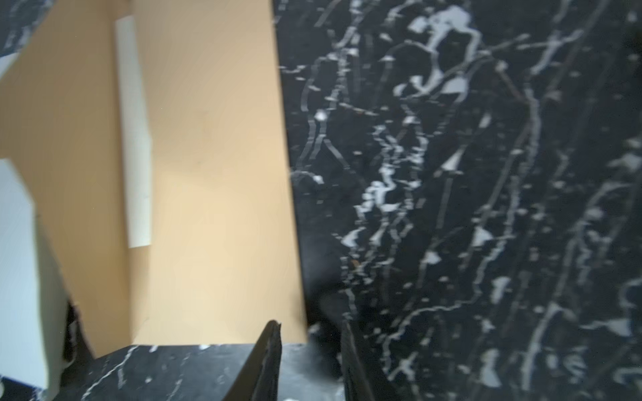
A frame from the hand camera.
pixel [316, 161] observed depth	11.6 centimeters.
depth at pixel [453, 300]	9.7 centimeters.
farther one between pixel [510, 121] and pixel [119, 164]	Pixel [119, 164].
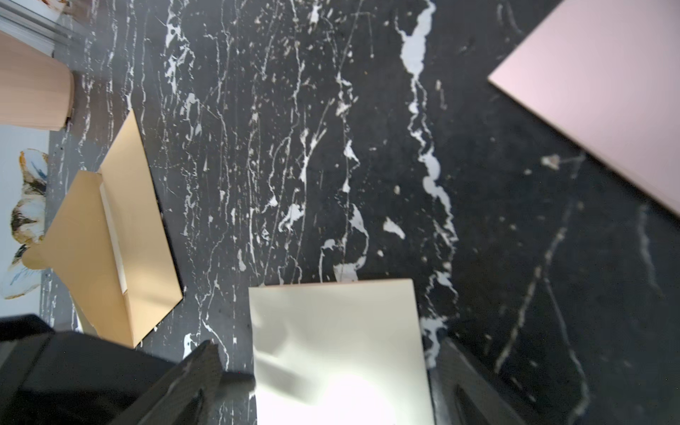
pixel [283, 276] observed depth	14.3 centimeters.
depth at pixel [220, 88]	18.7 centimeters.
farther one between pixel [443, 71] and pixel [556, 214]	Pixel [443, 71].
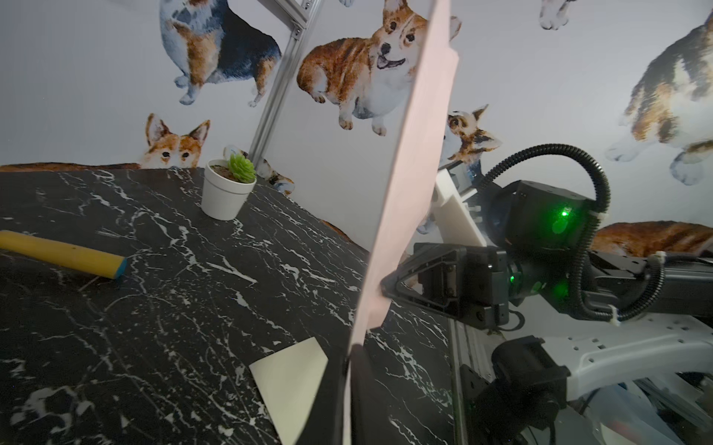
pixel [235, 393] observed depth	26.3 centimeters.
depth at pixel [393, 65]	63.4 centimeters.
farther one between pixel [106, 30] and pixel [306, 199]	Pixel [306, 199].
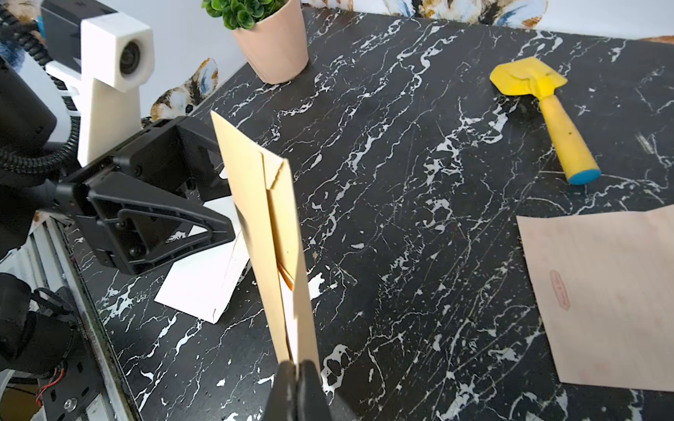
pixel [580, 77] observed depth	42.5 centimeters.
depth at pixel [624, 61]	42.1 centimeters.
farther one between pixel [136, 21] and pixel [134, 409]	Pixel [134, 409].
